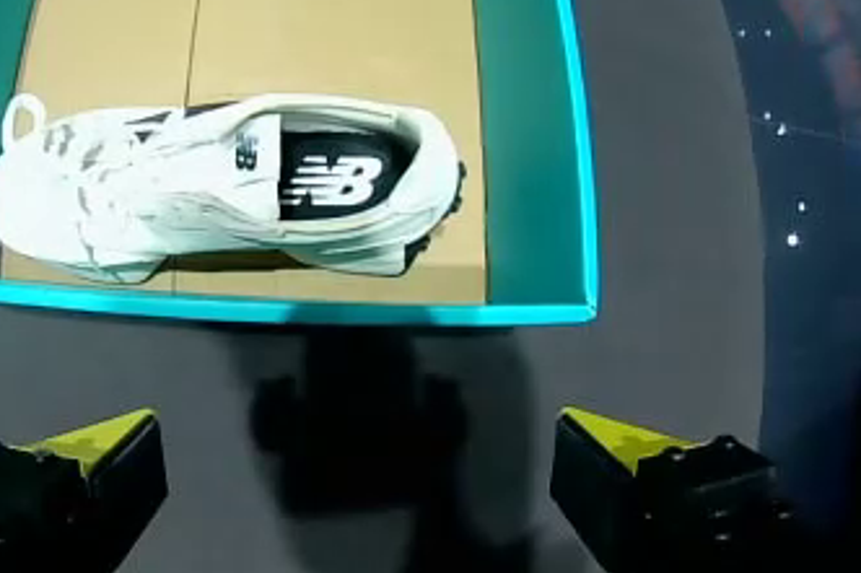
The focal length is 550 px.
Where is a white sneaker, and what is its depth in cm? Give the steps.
Position in the image: (221, 182)
Edge pixels: (223, 105), (224, 253)
Size in the image = √((224 − 223)² + (253 − 105)²) = 148 px
True size ≈ 7.3 cm
Distance = focal length × true size ÷ size in the image = 550 × 7.3 ÷ 148 = 27.1 cm
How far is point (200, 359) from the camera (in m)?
0.347
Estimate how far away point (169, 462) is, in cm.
33.3
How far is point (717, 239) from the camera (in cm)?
39.6
